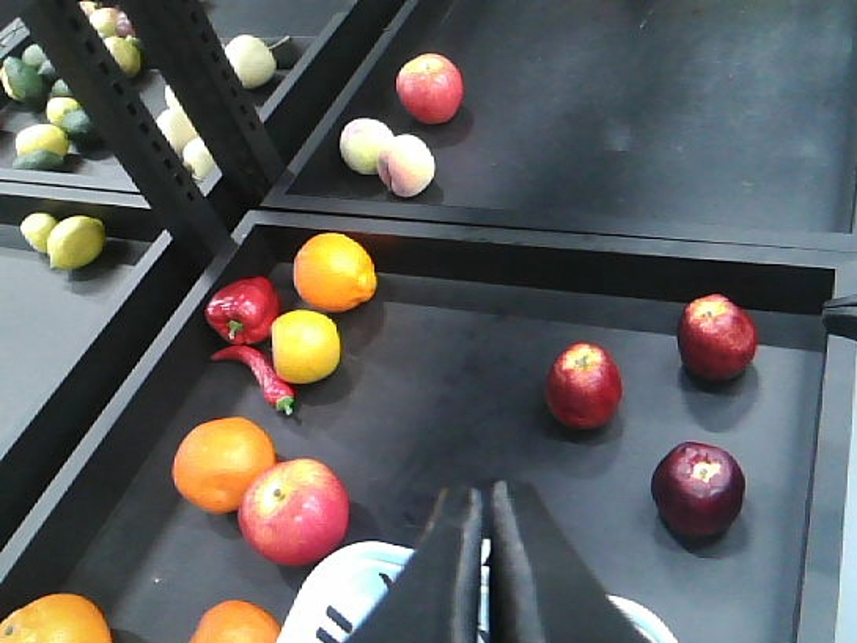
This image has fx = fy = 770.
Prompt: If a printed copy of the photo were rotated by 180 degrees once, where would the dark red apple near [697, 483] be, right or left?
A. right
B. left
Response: B

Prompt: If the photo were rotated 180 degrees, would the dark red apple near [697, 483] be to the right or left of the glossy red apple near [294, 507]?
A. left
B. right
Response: A

